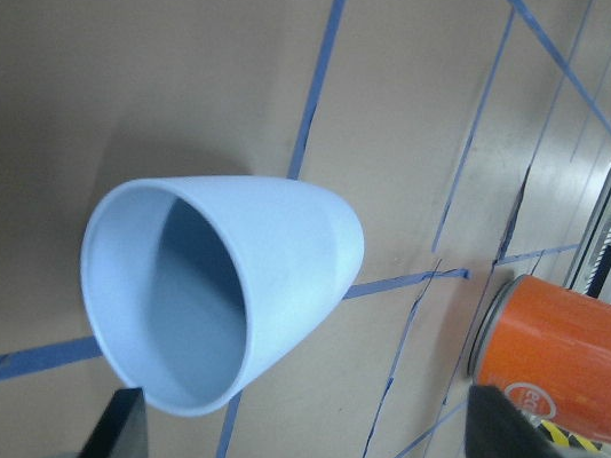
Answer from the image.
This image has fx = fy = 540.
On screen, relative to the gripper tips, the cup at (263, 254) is higher.
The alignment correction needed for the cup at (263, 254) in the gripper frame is 1 cm to the left and 4 cm up.
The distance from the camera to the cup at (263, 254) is 16 cm.
